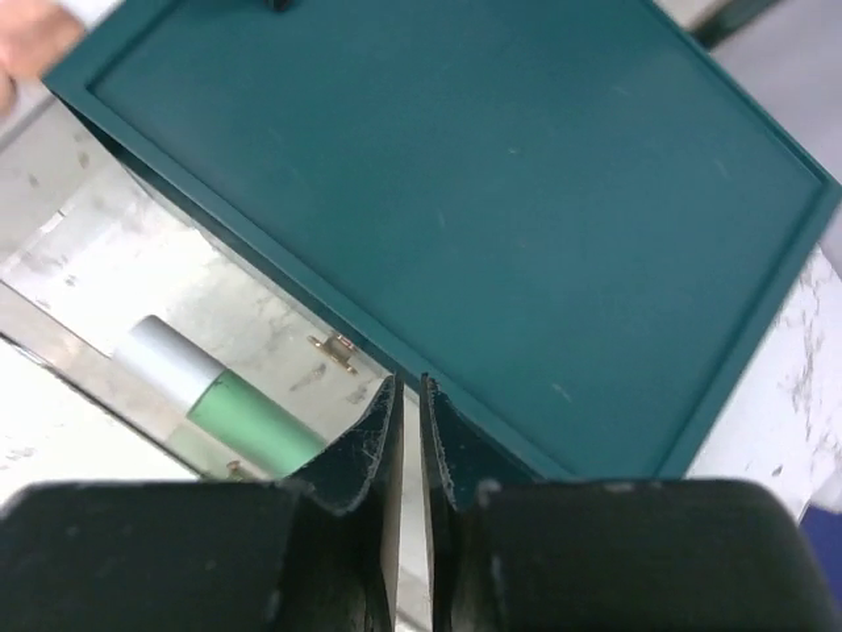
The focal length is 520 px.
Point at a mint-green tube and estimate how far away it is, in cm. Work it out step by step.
Pixel: (232, 411)
Edge pixels: (239, 452), (275, 403)
Apparent size = sqrt((275 - 239)^2 + (452 - 403)^2) = 61 px
Physical size: about 2.8 cm
Depth = focal length * physical size / apparent size = 520 * 2.8 / 61 = 23.9 cm
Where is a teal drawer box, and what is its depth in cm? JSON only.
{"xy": [528, 198], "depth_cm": 24.4}
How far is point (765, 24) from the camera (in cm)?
41.7
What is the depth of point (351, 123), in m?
0.227
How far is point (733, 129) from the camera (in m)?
0.275
